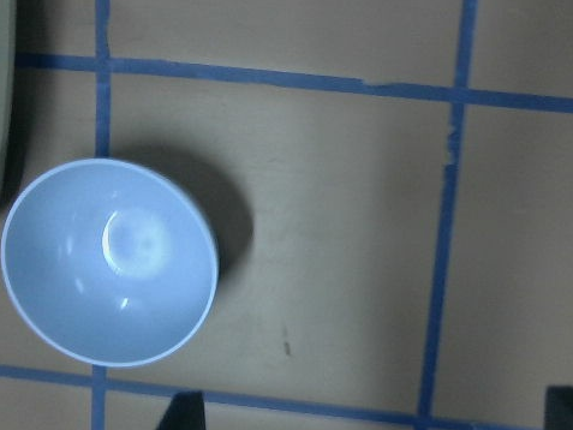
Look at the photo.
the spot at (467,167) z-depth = 14.4 inches.
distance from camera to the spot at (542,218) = 14.4 inches.
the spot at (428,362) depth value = 15.5 inches.
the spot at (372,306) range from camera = 15.5 inches.
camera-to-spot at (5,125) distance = 14.8 inches.
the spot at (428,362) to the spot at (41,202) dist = 11.1 inches.
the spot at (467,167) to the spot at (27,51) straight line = 12.1 inches.
